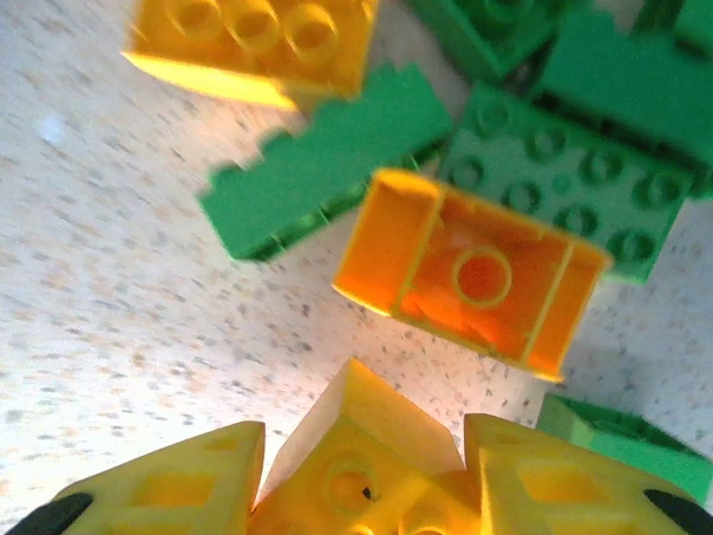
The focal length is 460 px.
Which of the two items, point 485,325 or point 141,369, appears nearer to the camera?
point 485,325

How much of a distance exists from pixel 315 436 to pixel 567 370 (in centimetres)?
9.4

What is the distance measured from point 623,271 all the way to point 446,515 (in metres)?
0.083

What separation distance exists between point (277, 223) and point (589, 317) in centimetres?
9.9

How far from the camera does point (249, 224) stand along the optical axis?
0.114m

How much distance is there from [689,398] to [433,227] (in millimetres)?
107

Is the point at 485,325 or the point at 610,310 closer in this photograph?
the point at 485,325

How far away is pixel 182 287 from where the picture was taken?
148 millimetres

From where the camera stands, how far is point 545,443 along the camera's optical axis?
0.077 meters

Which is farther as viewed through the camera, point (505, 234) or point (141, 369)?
point (141, 369)

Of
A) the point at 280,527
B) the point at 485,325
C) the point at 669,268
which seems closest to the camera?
the point at 280,527

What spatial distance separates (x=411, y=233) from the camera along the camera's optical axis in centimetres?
11.8

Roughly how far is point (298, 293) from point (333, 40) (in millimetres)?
73

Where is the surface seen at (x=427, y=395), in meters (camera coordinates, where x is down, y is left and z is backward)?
(0.040, -0.022, -0.145)

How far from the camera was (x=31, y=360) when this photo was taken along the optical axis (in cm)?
15.1

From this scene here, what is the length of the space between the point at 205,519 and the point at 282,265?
0.095 metres

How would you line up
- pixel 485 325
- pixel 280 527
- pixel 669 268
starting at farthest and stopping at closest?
pixel 669 268 > pixel 485 325 > pixel 280 527

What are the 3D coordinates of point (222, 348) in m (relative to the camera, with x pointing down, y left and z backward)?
(0.026, 0.043, -0.148)

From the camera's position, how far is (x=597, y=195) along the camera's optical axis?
0.121 m

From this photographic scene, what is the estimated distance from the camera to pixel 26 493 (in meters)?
0.152

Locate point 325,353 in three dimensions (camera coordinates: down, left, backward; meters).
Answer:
(0.027, 0.010, -0.146)

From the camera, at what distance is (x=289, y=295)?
0.480 feet

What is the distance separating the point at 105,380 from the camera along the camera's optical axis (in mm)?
150
